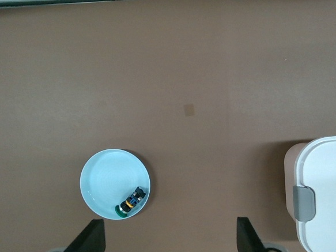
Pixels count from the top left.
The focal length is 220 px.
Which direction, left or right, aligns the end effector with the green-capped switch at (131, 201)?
left
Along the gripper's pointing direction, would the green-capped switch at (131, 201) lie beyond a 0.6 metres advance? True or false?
false
